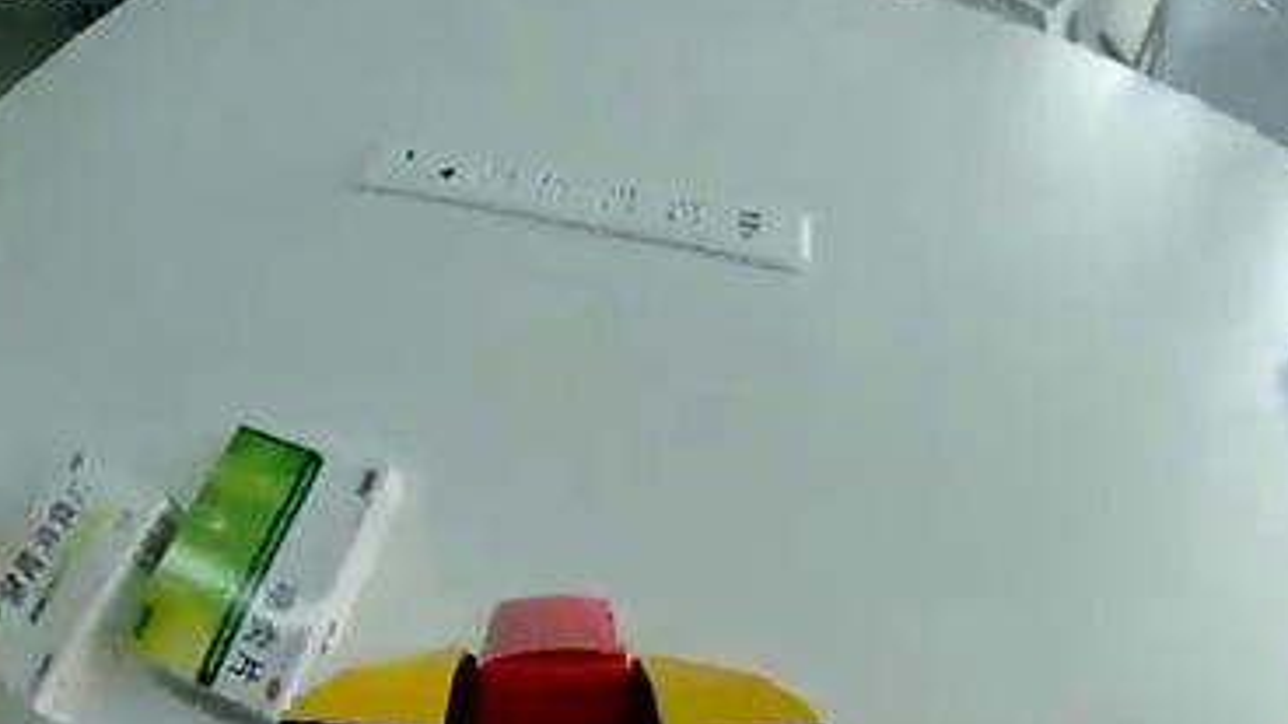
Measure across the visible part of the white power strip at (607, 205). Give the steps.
Physical span: about 29.6 cm
Edge pixels: (372, 161), (809, 243)
Apparent span = sqrt((809 - 372)^2 + (243 - 161)^2) = 445 px
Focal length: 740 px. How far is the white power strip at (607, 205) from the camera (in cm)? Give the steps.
Distance = focal length * physical span / apparent span = 740 * 29.6 / 445 = 49.2 cm
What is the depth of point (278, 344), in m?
0.38
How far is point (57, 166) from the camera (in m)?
0.49
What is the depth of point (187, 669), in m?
0.24
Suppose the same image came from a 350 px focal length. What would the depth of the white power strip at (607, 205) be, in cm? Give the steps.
Distance = focal length * physical span / apparent span = 350 * 29.6 / 445 = 23.3 cm
